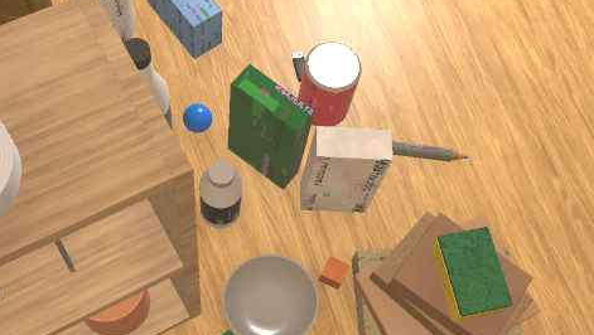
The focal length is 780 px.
> Quick one: the surface at <238, 198> nearer the lens than the surface at <395, 66>? Write 1 for yes and 0 for no.
1
> Estimate the distance between the camera and the marker @ <425, 151>. Use a full sentence.
Measured from the camera, the marker @ <425, 151> is 107.5 centimeters away.
> Work out how far the surface at <367, 273> is from the camera's viewpoint. Use a full sentence.
The picture puts the surface at <367, 273> at a depth of 94.6 centimeters.
> Find the distance between the surface at <394, 144> and the camera. Use a full sentence.
The surface at <394, 144> sits 107.3 centimeters from the camera.
